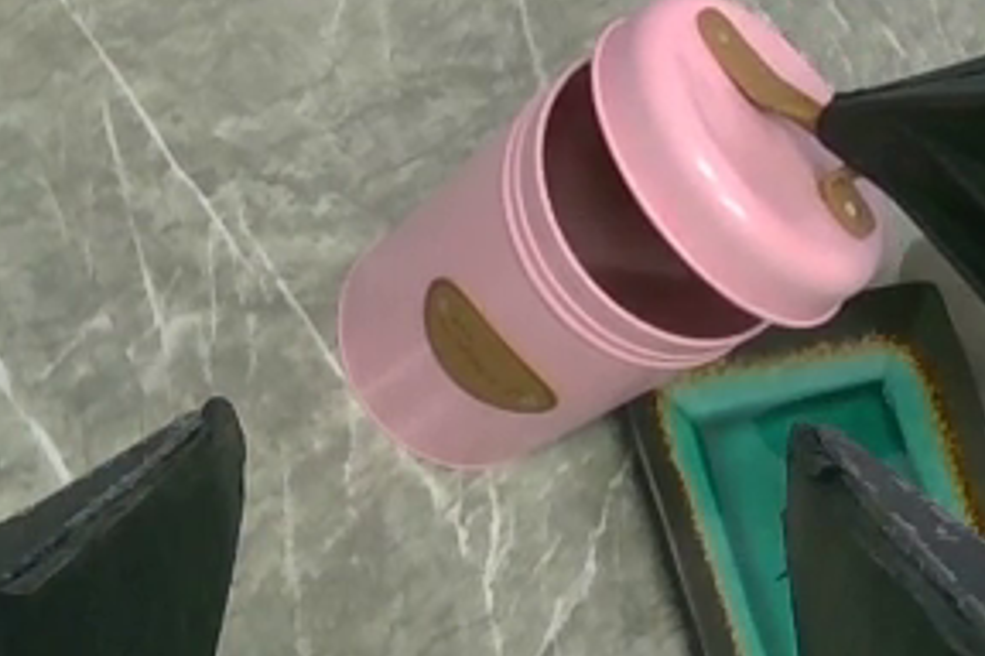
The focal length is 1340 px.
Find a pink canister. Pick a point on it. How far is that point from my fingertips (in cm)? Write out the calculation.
Where the fingertips would meet: at (509, 448), depth ≈ 14.9 cm
Pink canister: at (648, 220), depth ≈ 37.2 cm
Ahead = object depth - fingertip depth = 37.2 - 14.9 = 22.3 cm
Right of the fingertips ≈ 2.9 cm
Down from the fingertips ≈ -3.7 cm
Straight-line distance = √(ahead² + right² + down²) = √(22.3² + 2.9² + (-3.7)²) = 22.8 cm
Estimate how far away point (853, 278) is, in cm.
38.2
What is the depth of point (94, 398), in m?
0.46
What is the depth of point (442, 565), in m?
0.51
